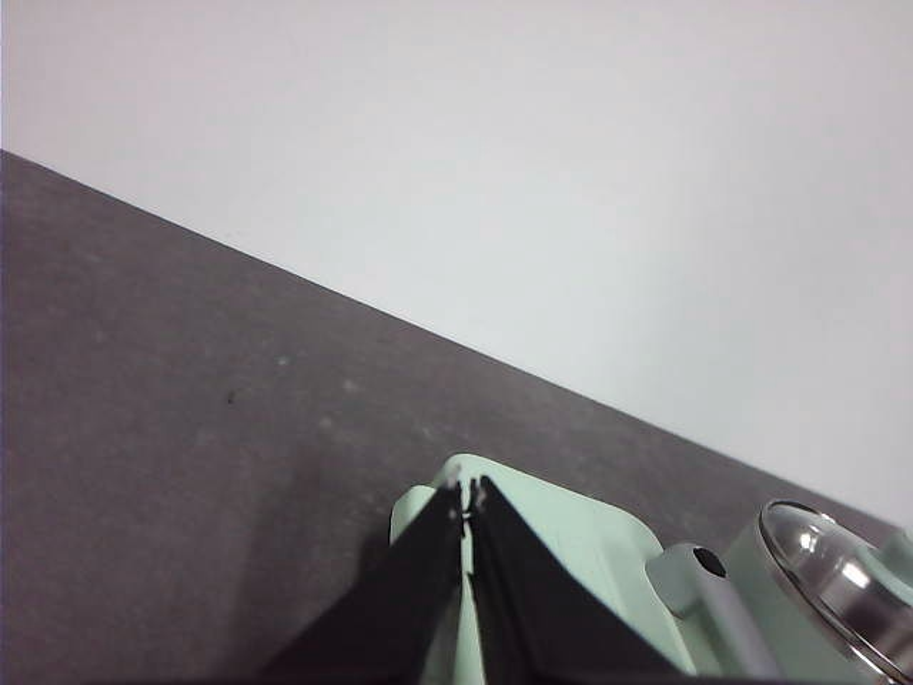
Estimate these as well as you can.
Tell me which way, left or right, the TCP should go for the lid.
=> right
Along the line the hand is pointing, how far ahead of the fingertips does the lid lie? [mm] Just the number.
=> 203
